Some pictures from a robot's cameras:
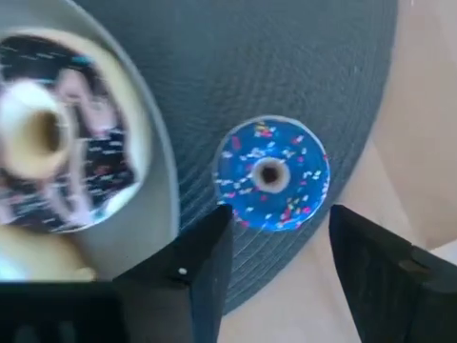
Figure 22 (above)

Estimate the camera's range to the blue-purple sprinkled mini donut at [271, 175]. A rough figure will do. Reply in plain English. The blue-purple sprinkled mini donut at [271, 175] lies at roughly 5 in from the camera.
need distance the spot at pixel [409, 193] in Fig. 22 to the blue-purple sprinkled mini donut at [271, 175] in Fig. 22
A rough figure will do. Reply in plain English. In the real scene, the spot at pixel [409, 193] in Fig. 22 and the blue-purple sprinkled mini donut at [271, 175] in Fig. 22 are separated by 3 in, point to point.
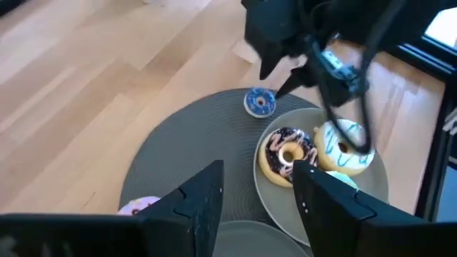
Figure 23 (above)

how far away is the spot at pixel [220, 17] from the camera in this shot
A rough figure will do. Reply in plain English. The image puts the spot at pixel [220, 17] at a depth of 17 in.
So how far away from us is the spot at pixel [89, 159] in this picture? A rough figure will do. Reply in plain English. The camera's distance to the spot at pixel [89, 159] comes out to 12 in.
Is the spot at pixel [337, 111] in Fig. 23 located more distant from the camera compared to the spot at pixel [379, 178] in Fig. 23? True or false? True.
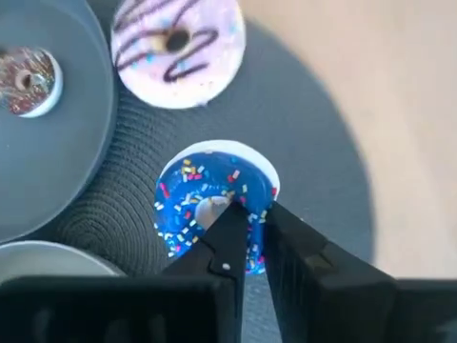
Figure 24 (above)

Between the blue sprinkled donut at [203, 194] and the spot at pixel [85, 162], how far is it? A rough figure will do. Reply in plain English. The estimated distance from the blue sprinkled donut at [203, 194] to the spot at pixel [85, 162] is 6 in.
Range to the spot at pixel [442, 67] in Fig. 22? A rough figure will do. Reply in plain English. The estimated depth of the spot at pixel [442, 67] in Fig. 22 from the camera is 5 in.
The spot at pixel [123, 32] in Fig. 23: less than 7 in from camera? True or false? False.
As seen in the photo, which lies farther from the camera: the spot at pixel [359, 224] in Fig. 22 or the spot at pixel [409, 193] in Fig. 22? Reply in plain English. Between the spot at pixel [409, 193] in Fig. 22 and the spot at pixel [359, 224] in Fig. 22, the one that lies farther from the camera is the spot at pixel [409, 193] in Fig. 22.
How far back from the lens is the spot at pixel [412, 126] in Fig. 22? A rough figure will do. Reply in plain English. The image puts the spot at pixel [412, 126] in Fig. 22 at a depth of 5 in.
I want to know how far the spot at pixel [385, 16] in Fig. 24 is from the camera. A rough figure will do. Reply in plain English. The estimated depth of the spot at pixel [385, 16] in Fig. 24 from the camera is 7 in.
